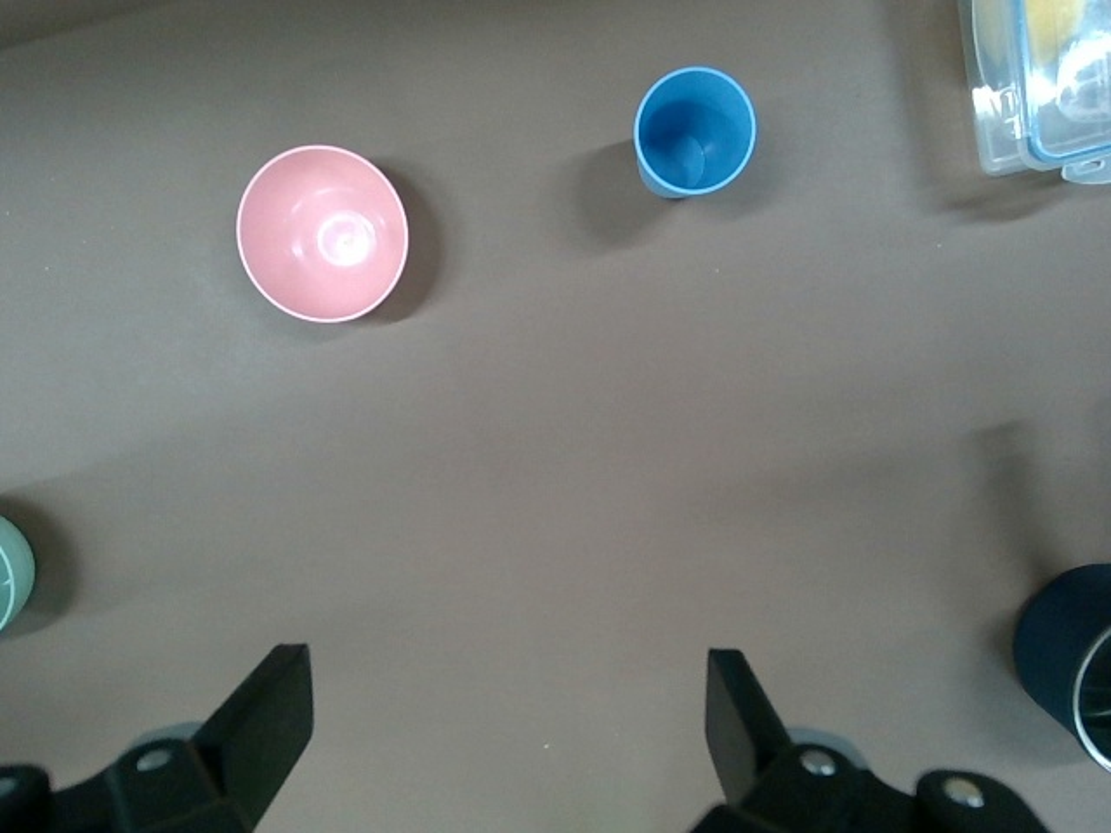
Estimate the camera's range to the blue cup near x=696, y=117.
52.2 cm

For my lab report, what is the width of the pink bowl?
13.4 cm

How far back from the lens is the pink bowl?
56.1 cm

